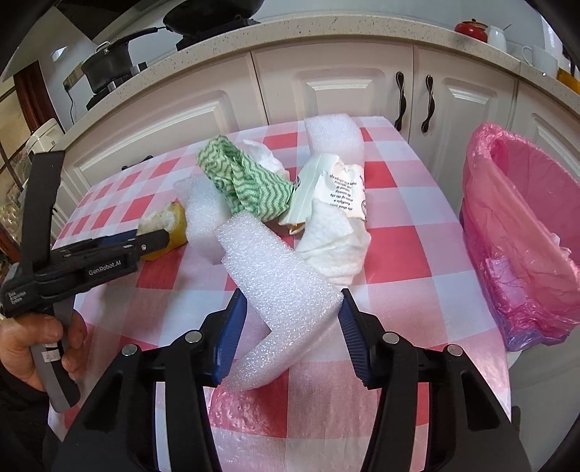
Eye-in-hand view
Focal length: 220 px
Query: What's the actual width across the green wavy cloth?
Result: The real-world width of the green wavy cloth is close to 0.039 m.
